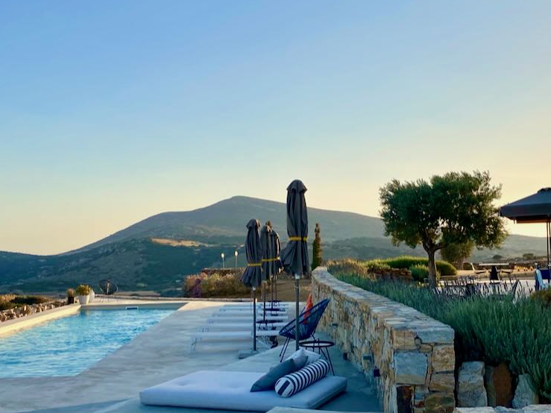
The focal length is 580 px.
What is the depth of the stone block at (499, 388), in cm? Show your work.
Opposite edges: (499, 363), (499, 406)
Physical size ~ 36.7 cm
Size in the image = 406 - 363 = 43 px
Depth = focal length * physical size / size in the image = 580 * 36.7 / 43 = 495.0 cm
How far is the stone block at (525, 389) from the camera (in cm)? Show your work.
Opposite edges: (525, 374), (525, 407)
Physical size ~ 27.3 cm
Size in the image = 407 - 374 = 33 px
Depth = focal length * physical size / size in the image = 580 * 27.3 / 33 = 479.8 cm
